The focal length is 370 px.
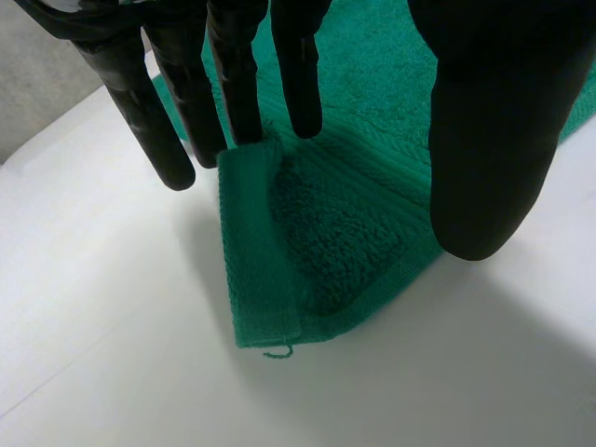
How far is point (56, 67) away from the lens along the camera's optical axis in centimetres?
55.0

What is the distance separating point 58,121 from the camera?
556 mm

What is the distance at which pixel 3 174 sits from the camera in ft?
1.508

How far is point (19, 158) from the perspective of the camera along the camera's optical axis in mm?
504

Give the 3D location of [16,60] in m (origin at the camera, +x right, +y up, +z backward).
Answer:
(-0.410, 0.242, -0.526)

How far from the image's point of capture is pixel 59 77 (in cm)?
55.8

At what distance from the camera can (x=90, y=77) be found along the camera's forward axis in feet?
1.885

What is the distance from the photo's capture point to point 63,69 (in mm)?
555

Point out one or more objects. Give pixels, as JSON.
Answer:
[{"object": "loose thread", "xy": [279, 357]}]

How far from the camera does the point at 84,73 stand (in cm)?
56.8
